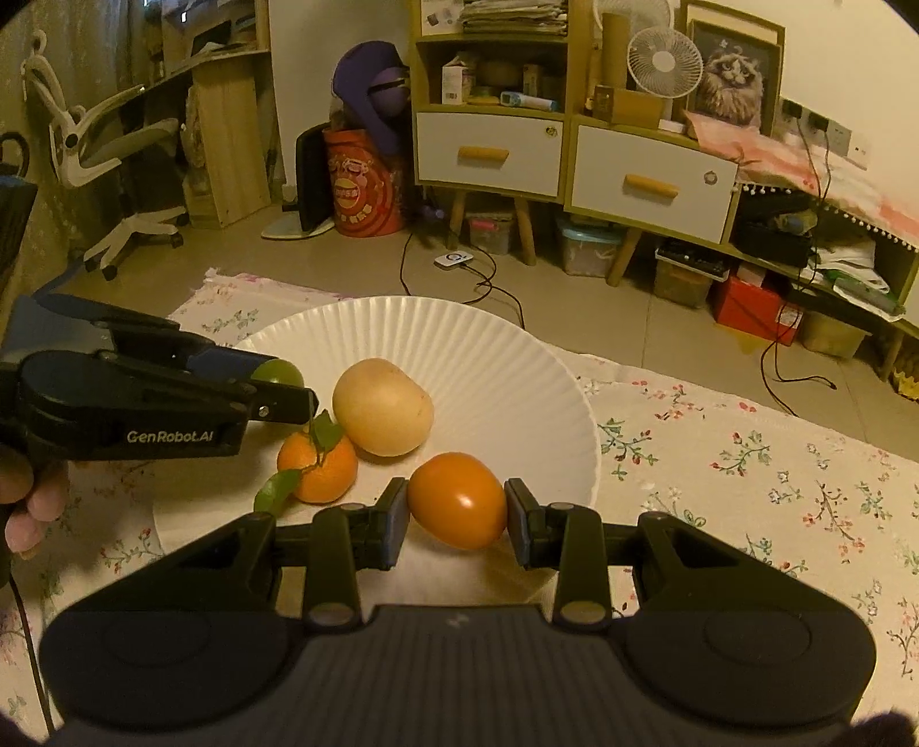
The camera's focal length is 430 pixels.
**Panning which way, left or right, would be a mistake if you want the floral cloth at (786, 473) centred in the shot? Format: JSON**
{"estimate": "left"}

**Pushed sideways the short way to the frame's border, which border does the floral cloth at (786, 473) hit, right or left? Format: JSON**
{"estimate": "right"}

